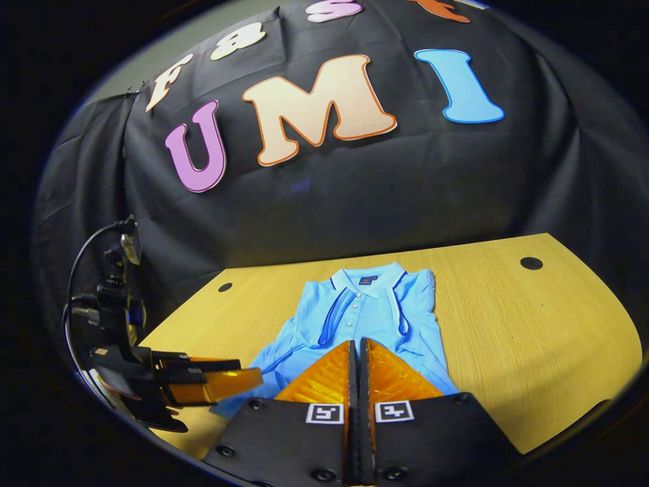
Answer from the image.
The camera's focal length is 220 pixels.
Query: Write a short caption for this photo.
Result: Robot grippers near a blue polo shirt
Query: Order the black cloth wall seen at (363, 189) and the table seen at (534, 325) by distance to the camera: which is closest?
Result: the table
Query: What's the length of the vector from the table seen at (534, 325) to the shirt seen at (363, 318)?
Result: around 292 mm
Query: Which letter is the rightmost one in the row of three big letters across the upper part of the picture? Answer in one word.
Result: I
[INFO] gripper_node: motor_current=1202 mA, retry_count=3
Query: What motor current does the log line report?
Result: 1202 mA
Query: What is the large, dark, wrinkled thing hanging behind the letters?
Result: A black cloth backdrop
